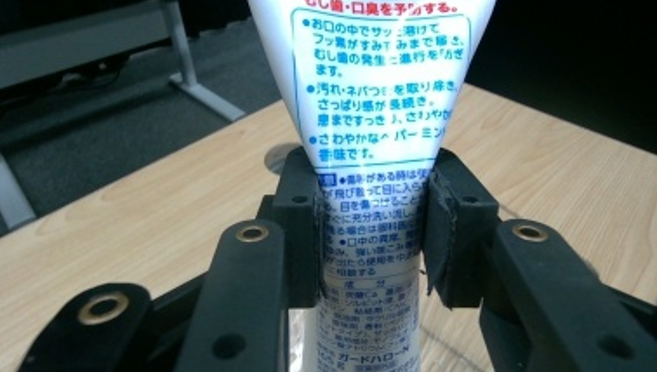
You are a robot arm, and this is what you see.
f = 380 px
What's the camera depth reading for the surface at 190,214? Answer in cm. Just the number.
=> 29.6
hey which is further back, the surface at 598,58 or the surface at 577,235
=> surface at 598,58
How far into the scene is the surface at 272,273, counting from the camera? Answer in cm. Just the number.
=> 6.5
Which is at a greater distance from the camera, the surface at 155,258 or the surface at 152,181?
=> surface at 152,181
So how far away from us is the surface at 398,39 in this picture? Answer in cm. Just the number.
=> 8.3
